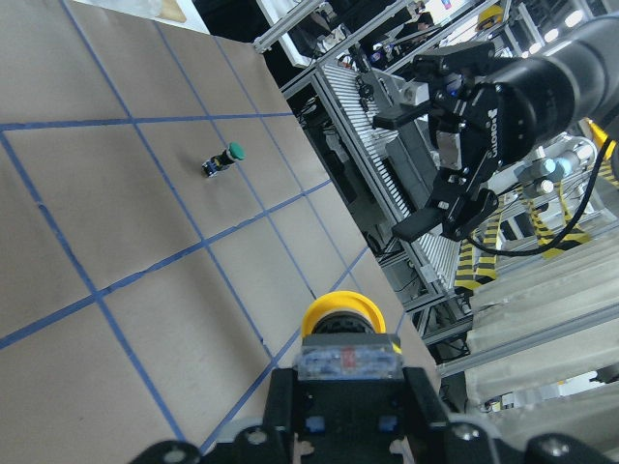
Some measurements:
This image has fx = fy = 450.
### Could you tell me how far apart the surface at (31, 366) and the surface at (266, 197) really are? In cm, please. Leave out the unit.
63.3

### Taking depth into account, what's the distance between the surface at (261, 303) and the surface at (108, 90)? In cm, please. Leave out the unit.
44.8

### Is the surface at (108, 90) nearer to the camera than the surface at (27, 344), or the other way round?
surface at (27, 344)

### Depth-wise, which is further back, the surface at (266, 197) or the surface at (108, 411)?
surface at (266, 197)

